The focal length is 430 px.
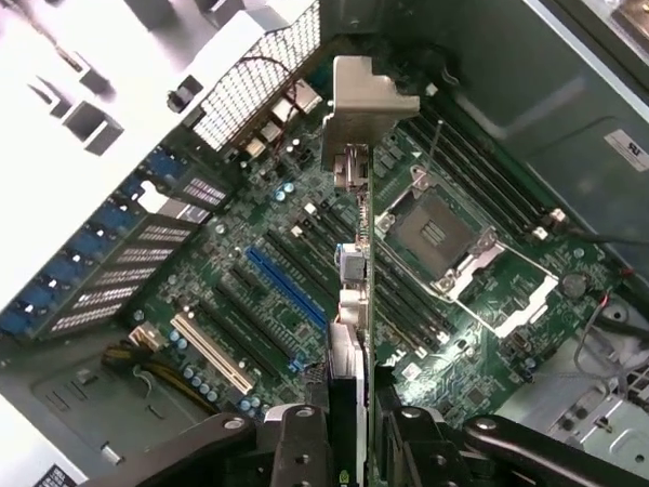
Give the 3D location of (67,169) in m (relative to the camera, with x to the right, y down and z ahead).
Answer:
(-0.229, -0.066, 0.379)

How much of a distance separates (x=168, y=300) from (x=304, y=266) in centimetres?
11.5

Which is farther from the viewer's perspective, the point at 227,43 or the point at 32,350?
the point at 32,350

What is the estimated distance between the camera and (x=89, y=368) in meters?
0.281

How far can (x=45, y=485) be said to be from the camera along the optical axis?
0.210 metres

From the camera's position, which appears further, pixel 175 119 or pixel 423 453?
pixel 175 119

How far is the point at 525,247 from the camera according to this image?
0.353 m

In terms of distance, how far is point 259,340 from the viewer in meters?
0.354

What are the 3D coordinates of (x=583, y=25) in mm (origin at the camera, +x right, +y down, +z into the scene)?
(126, -106, 208)

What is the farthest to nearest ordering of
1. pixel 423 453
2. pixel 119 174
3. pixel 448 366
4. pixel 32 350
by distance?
pixel 448 366 > pixel 32 350 > pixel 119 174 > pixel 423 453

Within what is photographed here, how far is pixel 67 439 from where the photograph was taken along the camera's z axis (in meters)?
0.221

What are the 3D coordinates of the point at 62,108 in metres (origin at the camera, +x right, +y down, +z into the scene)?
(-0.221, -0.113, 0.358)

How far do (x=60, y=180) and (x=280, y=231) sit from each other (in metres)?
0.206

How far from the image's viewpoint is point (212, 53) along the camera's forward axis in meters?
0.210

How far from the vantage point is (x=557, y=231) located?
346 mm

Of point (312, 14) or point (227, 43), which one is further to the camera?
point (312, 14)

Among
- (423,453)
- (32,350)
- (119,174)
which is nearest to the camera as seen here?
(423,453)

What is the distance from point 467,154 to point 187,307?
26.2 cm

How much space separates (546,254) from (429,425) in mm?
300

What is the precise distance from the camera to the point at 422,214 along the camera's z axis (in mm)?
353

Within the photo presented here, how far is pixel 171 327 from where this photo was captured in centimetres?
35.5

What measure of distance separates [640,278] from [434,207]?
0.180 m

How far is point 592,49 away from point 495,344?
23.0 centimetres
